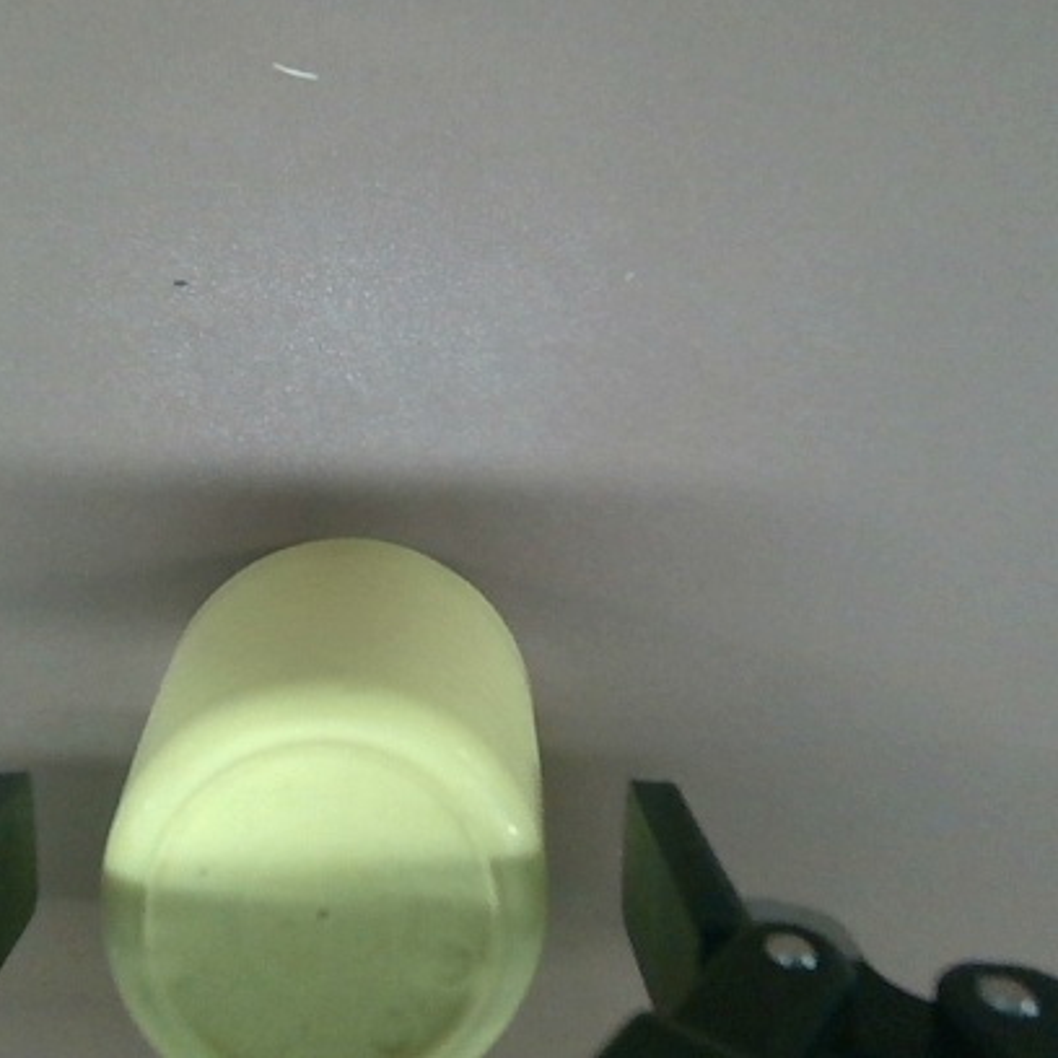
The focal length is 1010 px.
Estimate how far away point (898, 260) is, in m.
0.207
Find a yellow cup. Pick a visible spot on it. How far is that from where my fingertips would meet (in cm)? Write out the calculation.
Where the fingertips would meet: at (339, 805), depth ≈ 16.4 cm
Yellow cup: at (328, 844), depth ≈ 12.2 cm
Ahead = object depth - fingertip depth = 12.2 - 16.4 = -4.2 cm
Right of the fingertips ≈ 0.1 cm
Down from the fingertips ≈ -1.0 cm
Distance = √(ahead² + right² + down²) = √((-4.2)² + 0.1² + (-1.0)²) = 4.3 cm
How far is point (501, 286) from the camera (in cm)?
20.6
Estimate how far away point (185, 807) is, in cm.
12.4
